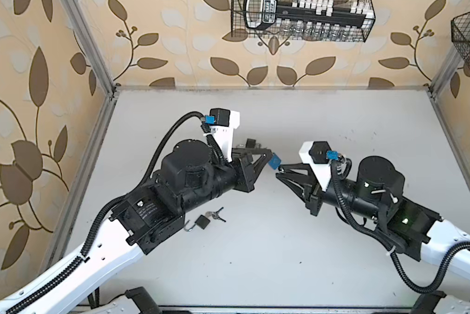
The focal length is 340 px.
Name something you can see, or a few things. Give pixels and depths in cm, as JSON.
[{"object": "back wire basket", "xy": [271, 1], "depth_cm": 84.0}, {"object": "black socket set holder", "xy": [263, 8], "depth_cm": 85.8}]
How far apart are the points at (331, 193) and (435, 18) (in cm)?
74.4
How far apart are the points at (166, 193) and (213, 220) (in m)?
0.434
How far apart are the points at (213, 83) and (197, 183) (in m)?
0.791
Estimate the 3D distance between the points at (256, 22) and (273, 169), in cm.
42.9
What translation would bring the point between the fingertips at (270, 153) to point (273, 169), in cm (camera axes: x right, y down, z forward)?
0.8, 3.1, 0.7
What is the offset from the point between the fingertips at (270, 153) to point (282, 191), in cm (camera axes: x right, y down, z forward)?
2.6, 7.7, 2.0
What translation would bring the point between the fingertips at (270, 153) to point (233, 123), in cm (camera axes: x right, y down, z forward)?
-6.8, -5.8, -6.1
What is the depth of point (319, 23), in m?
0.884
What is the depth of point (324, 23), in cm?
88.5
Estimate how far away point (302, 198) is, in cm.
66.1
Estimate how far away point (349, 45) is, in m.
1.127
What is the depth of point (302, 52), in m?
1.145
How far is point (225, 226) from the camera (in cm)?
91.6
